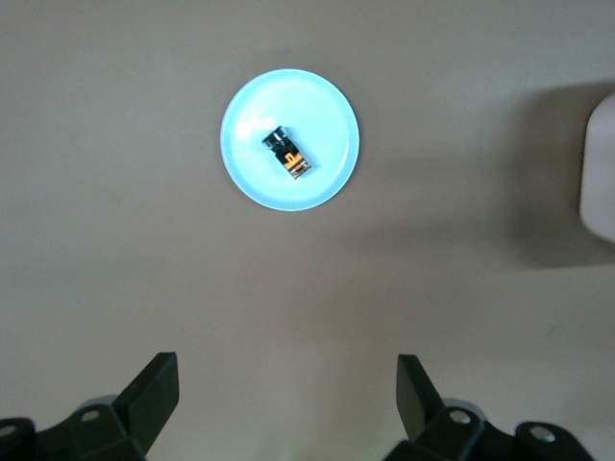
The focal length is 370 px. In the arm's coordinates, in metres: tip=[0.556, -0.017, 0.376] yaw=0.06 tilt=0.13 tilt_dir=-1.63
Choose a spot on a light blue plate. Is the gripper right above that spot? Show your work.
Light blue plate: at (295, 100)
Going straight down, the gripper lands at: (307, 220)
Gap right in the picture ≈ -0.012 m
Gap up in the picture ≈ 0.165 m
Picture right, in the arm's axes = (cos(yaw), sin(yaw)) = (cos(0.06), sin(0.06)) = (0.998, 0.060)
Picture up, in the arm's axes = (-sin(yaw), cos(yaw)) = (-0.060, 0.998)
Move = gap right × picture right + gap up × picture up = -0.012 × (0.998, 0.060) + 0.165 × (-0.060, 0.998) = (-0.022, 0.164) m
Target = tip + move = (0.556, -0.017) + (-0.022, 0.164) = (0.534, 0.147) m
Distance to move = √((-0.022)² + 0.164²) = 0.165 m
Lined up (within 0.02 m)? 0.165 ≥ 0.02, so no
